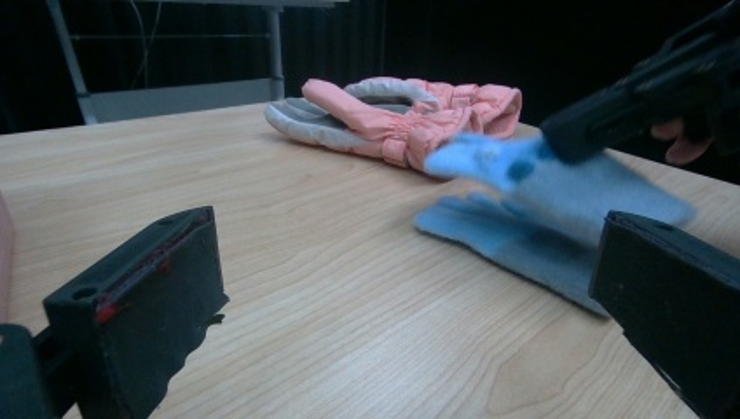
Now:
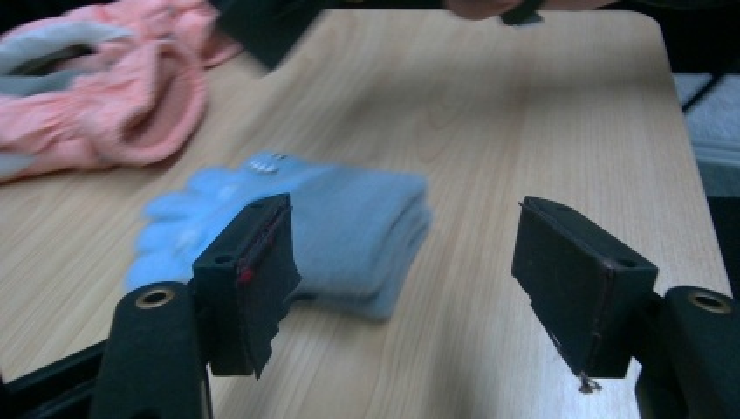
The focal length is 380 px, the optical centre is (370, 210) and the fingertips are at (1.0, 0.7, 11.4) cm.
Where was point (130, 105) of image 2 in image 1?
[446, 133]
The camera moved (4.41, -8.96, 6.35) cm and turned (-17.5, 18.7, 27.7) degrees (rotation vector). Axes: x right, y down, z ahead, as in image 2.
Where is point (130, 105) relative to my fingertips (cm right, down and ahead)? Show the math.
Same point in image 1: (446, 133)
Lens distortion: small
With the camera's turn undone = (446, 133) rotated by (17.5, -18.7, -27.7) degrees = (245, 3)
Parallax in x = 245 - 130 = 115 px
Pixels from centre = 245 - 370 = -125 px
Depth = (focal length · move right - pixels from centre · move ahead) / parallax = (380 · 4.41 - (-125) · 6.35) / 115 = (1675.8 - (-793.75)) / 115 = 2469.55 / 115 = 21.5 cm
Right of the camera = (x - centre x) · depth / focal length = (130 - 370) · 21.5 / 380 = -13.6 cm
Down from the camera = (y - centre y) · depth / focal length = (105 - 210) · 21.5 / 380 = -5.9 cm
Offset = (right, down, depth) - fingertips = (-13.6, -5.9, 21.5) - (1.0, 0.7, 11.4) = (-14.6, -6.6, 10.1) cm
Between the fingers? no
